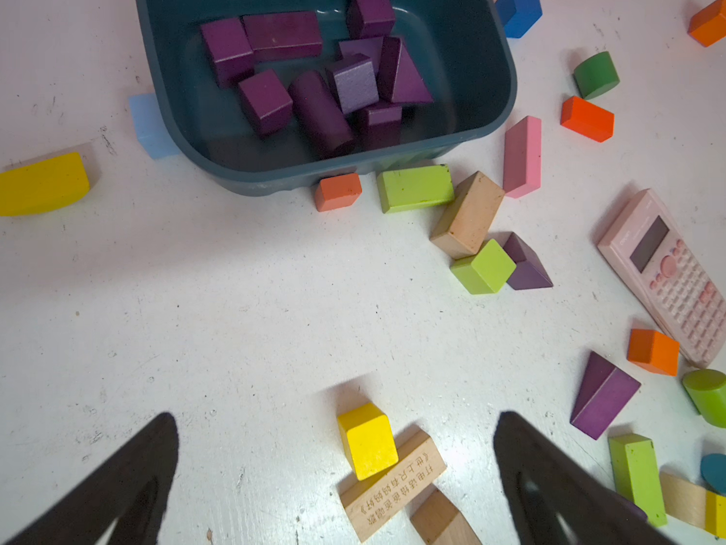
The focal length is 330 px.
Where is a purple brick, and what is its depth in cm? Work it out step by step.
Location: (231, 55)
Edges: (209, 57), (250, 44)
Apparent size = sqrt((250 - 209)^2 + (57 - 44)^2) = 43 px
Physical size ≈ 2.9 cm
Depth = focal length * physical size / apparent size = 330 * 2.9 / 43 = 22.3 cm
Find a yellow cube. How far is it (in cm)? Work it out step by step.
Location: (368, 440)
Edges: (344, 450), (391, 430)
Apparent size = sqrt((391 - 344)^2 + (450 - 430)^2) = 51 px
Physical size ≈ 3.2 cm
Depth = focal length * physical size / apparent size = 330 * 3.2 / 51 = 20.7 cm
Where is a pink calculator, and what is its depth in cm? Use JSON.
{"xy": [644, 249], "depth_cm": 30.1}
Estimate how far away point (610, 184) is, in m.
0.33
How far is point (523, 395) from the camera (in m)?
0.27
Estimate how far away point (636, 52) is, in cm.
36.4
